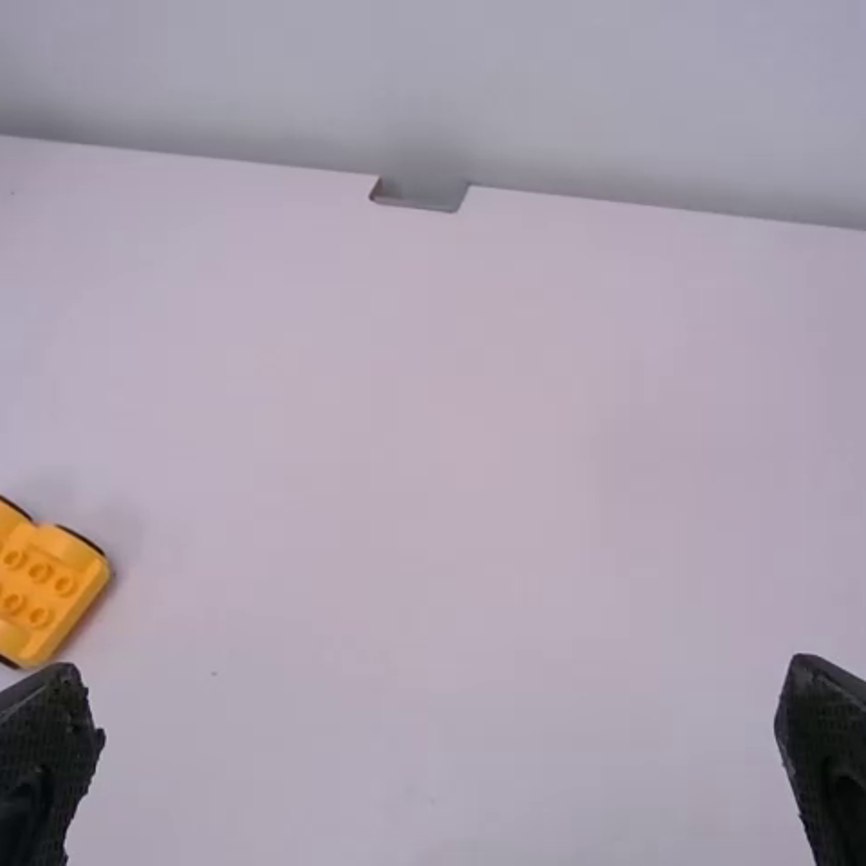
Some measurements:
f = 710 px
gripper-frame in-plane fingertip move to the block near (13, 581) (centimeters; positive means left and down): 18.7, 12.0
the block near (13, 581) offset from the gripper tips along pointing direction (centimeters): 18.2
